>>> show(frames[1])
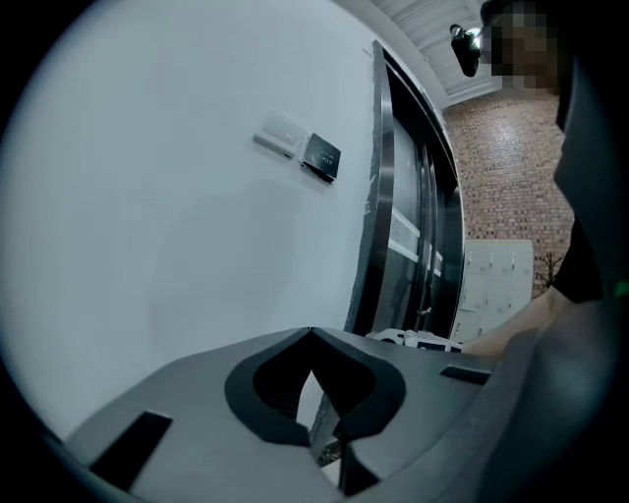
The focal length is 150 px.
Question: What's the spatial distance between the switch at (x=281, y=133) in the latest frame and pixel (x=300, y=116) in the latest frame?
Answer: 0.083 metres.

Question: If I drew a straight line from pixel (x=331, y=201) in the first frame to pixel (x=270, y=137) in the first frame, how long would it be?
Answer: 0.178 metres.

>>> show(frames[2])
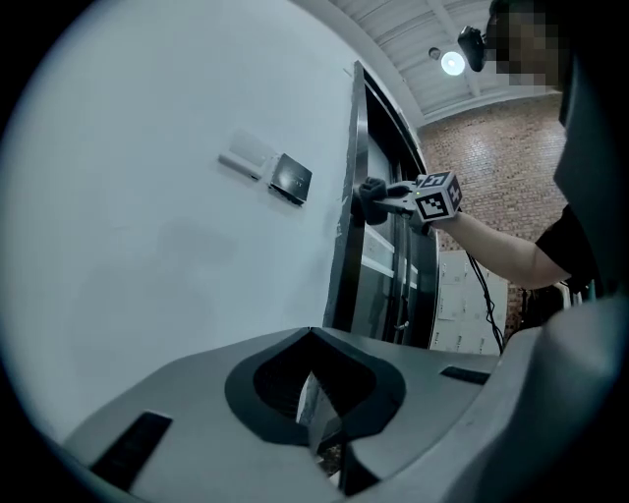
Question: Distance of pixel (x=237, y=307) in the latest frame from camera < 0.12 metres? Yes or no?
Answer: No.

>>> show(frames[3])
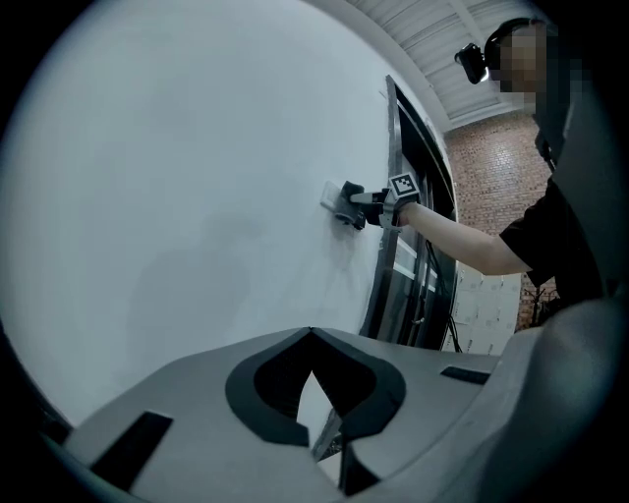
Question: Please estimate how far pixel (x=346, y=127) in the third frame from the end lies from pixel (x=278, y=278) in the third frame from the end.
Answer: 0.421 metres.

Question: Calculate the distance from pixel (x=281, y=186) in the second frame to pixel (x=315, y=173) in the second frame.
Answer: 0.118 metres.

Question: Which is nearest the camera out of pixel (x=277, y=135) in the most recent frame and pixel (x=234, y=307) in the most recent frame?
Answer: Pixel (x=234, y=307) in the most recent frame.

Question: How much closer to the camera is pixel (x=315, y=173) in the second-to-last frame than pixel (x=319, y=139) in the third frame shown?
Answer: 0.070 metres.

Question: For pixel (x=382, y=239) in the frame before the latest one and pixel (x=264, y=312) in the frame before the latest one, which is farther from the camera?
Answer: Pixel (x=382, y=239) in the frame before the latest one.

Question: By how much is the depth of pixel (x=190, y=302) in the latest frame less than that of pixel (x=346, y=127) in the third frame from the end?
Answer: 0.103 metres.

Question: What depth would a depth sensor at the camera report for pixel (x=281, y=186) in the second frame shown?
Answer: 0.274 metres.

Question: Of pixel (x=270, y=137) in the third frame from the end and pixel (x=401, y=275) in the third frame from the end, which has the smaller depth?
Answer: Pixel (x=270, y=137) in the third frame from the end.

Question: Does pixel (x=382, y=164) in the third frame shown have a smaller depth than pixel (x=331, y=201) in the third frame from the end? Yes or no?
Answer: No.

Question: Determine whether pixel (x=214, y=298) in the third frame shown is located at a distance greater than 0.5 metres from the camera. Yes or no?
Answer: No.

